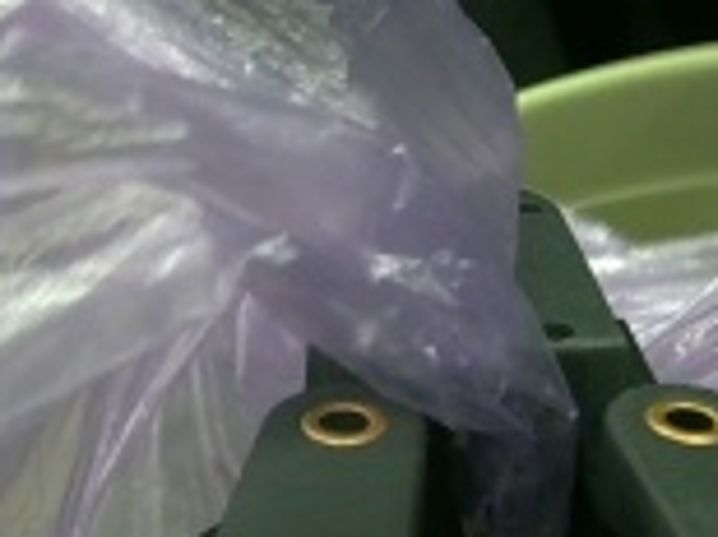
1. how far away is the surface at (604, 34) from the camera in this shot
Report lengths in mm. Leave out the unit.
1464
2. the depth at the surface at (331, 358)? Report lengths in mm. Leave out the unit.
88
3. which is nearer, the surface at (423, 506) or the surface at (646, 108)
surface at (423, 506)
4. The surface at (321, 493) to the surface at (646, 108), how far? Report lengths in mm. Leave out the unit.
192
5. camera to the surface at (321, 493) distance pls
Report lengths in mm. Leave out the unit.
67
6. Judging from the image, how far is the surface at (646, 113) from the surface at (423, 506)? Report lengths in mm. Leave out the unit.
191
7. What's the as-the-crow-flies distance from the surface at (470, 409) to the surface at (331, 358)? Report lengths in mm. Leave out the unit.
14
